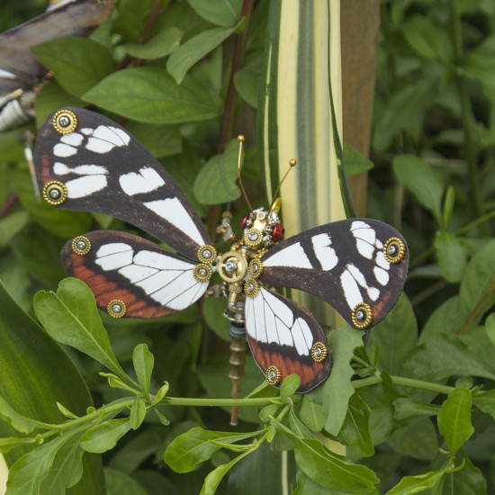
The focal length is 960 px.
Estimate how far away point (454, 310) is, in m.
0.337
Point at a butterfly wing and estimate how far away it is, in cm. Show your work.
Location: (113, 178)
Opposite edges: (40, 130), (209, 241)
Size in pixels = √((209 - 40)² + (241 - 130)²) = 202 px
Real size ≈ 6.6 cm
Distance from the camera = focal length · real size / size in pixels = 960 · 6.6 / 202 = 31.4 cm
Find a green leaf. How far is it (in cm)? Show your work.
Location: (155, 97)
Opposite edges: (85, 94), (221, 106)
Size in pixels = √((221 - 85)² + (106 - 94)²) = 137 px
Real size ≈ 4.8 cm
Distance from the camera = focal length · real size / size in pixels = 960 · 4.8 / 137 = 33.6 cm
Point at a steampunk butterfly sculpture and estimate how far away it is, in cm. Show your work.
Location: (242, 270)
Opposite edges: (37, 173), (377, 321)
Size in pixels = √((377 - 37)² + (321 - 173)²) = 371 px
Real size ≈ 11.9 cm
Distance from the camera = focal length · real size / size in pixels = 960 · 11.9 / 371 = 30.8 cm
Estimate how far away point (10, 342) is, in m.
0.296
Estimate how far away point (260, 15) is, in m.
0.346
